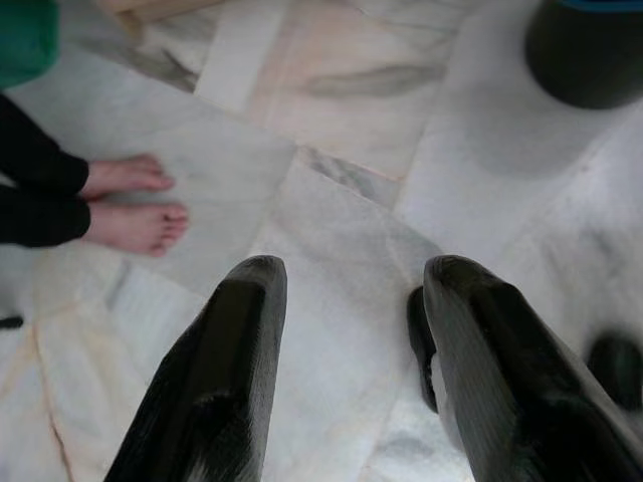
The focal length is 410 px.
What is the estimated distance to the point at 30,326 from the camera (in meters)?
0.76

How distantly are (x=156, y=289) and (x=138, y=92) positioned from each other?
16.61 inches

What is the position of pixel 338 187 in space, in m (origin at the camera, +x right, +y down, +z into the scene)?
(0.022, -0.091, 0.711)

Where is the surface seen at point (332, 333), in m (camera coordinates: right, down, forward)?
(0.011, 0.157, 0.675)

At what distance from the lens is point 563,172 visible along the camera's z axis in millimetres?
674

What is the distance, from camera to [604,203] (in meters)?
0.66

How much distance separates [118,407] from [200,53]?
696 millimetres

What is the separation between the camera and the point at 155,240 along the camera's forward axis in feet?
2.41

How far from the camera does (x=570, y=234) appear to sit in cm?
65.6

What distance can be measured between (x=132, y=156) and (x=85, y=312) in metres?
0.32

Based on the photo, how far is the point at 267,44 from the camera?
31.20 inches

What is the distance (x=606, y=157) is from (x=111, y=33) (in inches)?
39.27

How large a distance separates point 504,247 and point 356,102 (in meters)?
0.36

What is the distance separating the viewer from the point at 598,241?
0.65m

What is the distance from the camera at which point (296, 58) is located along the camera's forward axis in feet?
2.54

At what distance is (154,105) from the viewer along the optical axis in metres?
0.83

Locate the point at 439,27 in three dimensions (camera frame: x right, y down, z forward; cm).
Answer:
(21.7, -40.2, 76.8)

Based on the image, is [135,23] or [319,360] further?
[135,23]

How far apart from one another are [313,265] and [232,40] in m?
0.49
